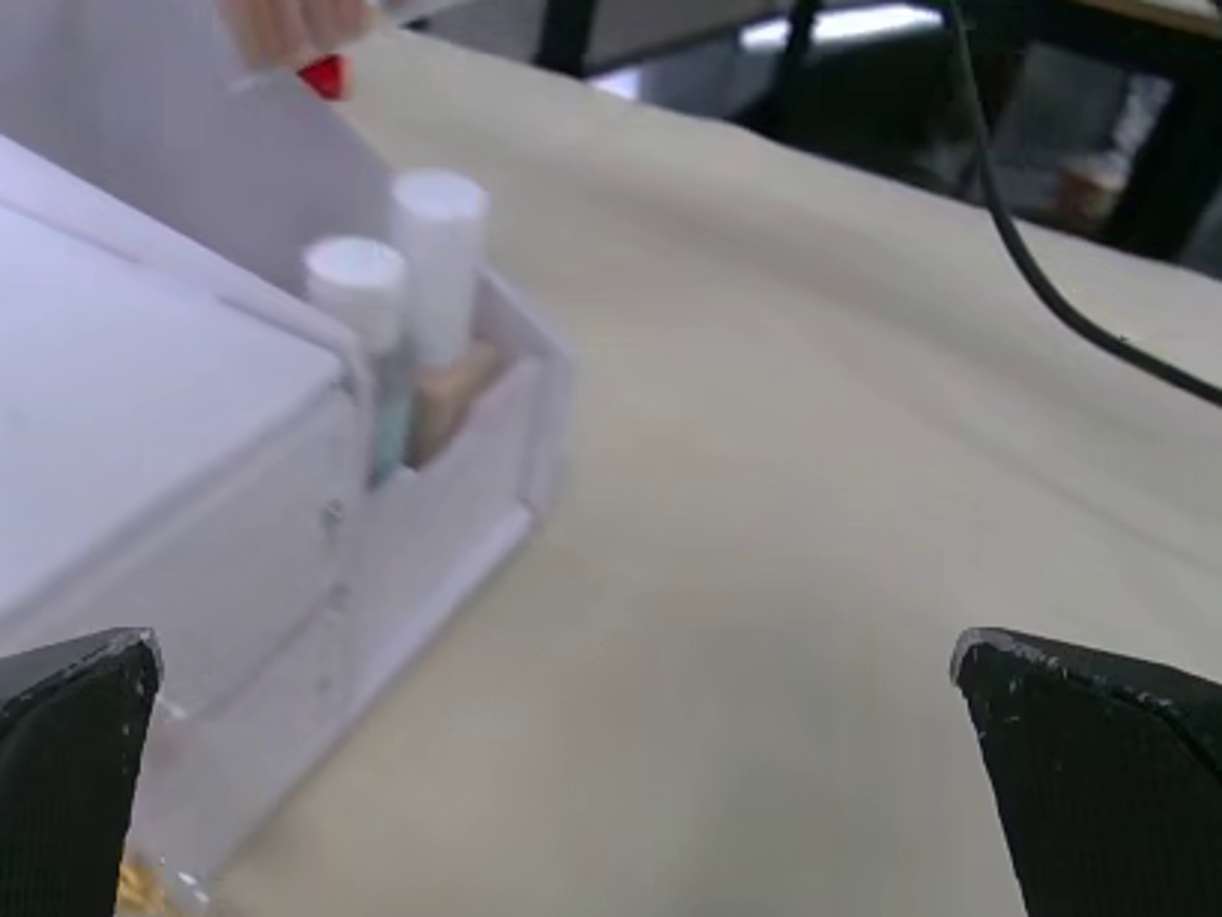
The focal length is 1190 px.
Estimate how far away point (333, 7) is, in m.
0.273
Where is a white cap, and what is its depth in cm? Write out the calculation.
Location: (440, 207)
Opposite edges: (440, 171), (440, 365)
Span in the image = 365 - 171 = 194 px
Physical span ~ 5.2 cm
Distance = focal length * physical span / span in the image = 1190 * 5.2 / 194 = 31.9 cm
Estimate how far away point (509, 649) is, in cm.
35.6
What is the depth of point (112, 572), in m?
0.189
